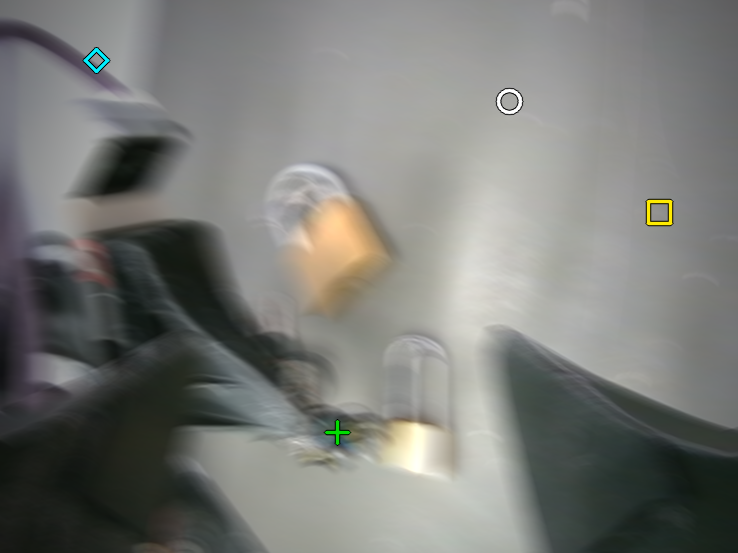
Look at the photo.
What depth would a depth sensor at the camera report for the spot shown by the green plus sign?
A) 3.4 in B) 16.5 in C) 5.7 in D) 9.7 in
D

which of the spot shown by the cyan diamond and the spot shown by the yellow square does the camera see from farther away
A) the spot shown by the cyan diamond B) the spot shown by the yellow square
A

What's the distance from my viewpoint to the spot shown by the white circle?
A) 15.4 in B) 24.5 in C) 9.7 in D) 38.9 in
C

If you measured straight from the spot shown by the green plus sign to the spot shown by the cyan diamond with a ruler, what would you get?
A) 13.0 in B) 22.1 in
B

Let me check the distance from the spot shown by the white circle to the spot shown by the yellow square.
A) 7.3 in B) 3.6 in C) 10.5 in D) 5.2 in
B

